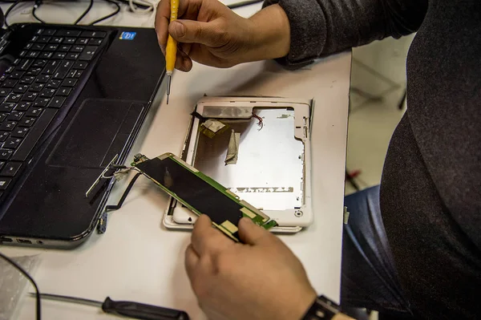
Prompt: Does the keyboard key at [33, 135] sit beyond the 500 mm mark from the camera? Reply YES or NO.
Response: YES

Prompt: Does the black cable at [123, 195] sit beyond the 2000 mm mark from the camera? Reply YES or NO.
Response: NO

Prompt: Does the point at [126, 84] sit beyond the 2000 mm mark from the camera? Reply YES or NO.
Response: NO

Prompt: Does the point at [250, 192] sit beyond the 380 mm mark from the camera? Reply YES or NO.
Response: YES

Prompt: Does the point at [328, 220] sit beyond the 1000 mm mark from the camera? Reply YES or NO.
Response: NO

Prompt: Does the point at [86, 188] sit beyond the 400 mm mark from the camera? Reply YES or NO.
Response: YES

